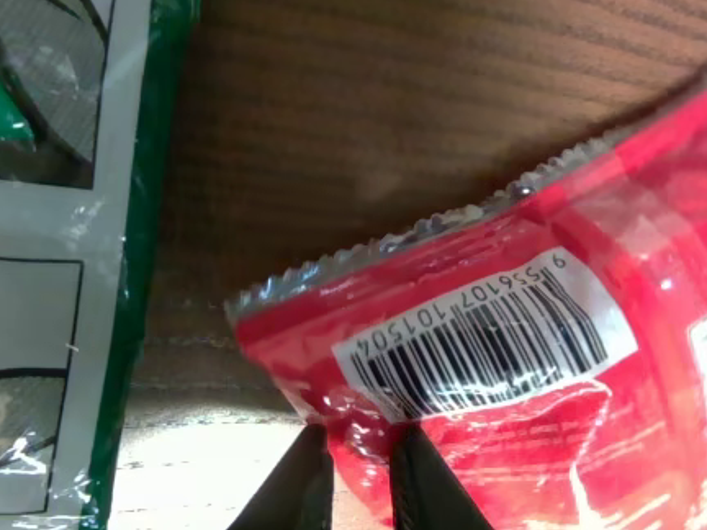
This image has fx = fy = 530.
Of point (640, 120) and point (220, 213), the more distant from the viewpoint is point (640, 120).
The camera sees point (187, 468) at a depth of 10.1 cm.
The straight-line distance between point (187, 468) and point (367, 59) is 8.1 cm.
The estimated depth of point (367, 59) from the camera is 8.7 cm.
The camera depth at point (408, 501) is 6.7 cm.
